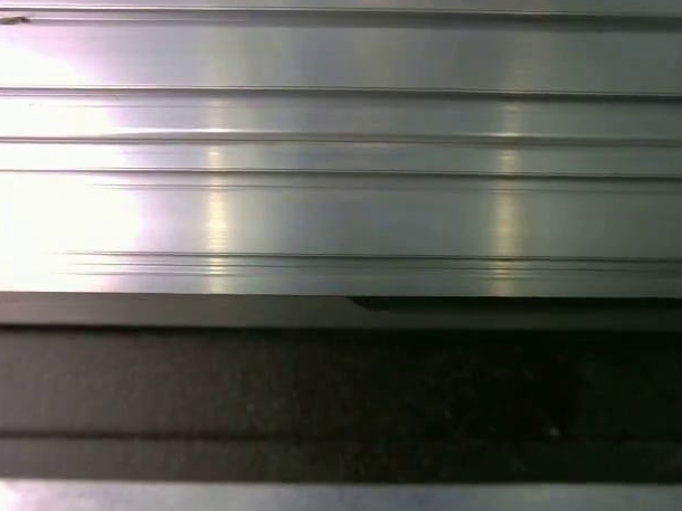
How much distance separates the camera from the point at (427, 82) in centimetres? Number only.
22.3
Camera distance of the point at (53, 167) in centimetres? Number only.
23.6
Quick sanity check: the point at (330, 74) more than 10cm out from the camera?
yes
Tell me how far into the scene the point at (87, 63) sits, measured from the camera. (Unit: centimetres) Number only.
21.7
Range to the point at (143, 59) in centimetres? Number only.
21.6
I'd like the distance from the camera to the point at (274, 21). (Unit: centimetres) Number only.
21.3
